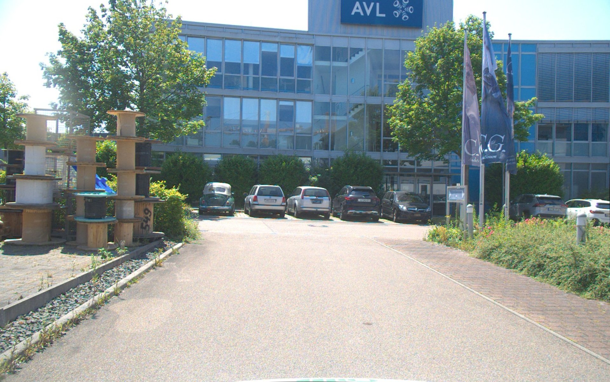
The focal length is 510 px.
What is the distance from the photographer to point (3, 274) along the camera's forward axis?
758 cm

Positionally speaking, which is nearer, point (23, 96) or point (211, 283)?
point (211, 283)

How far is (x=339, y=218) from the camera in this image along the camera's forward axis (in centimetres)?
2589

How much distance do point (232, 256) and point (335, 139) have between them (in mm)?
26528

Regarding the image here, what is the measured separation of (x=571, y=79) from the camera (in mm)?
35495

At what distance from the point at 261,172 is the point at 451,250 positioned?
18.4 meters

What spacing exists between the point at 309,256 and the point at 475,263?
11.6 feet

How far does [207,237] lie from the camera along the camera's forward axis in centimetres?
1451

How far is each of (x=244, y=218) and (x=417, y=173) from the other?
49.2 feet

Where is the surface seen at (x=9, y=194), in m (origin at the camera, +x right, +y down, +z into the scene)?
(-7.66, 0.15, 13.06)

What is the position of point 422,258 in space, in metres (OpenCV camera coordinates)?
(2.51, 1.50, 11.43)

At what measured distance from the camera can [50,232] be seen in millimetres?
11145

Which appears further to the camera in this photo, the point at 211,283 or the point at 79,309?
the point at 211,283

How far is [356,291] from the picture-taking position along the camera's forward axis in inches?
302

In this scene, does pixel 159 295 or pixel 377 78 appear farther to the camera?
pixel 377 78

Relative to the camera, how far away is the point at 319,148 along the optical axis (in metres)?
37.2

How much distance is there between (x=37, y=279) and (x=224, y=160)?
2374 cm

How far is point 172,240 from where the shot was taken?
12958mm

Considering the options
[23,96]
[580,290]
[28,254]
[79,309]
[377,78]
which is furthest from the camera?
[377,78]

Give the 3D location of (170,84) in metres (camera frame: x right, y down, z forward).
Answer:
(-7.23, -5.09, 26.65)

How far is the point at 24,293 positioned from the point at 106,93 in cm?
1737

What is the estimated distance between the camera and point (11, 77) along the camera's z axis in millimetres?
29675

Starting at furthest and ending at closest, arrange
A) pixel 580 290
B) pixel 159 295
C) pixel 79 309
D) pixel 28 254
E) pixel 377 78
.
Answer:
pixel 377 78
pixel 28 254
pixel 580 290
pixel 159 295
pixel 79 309
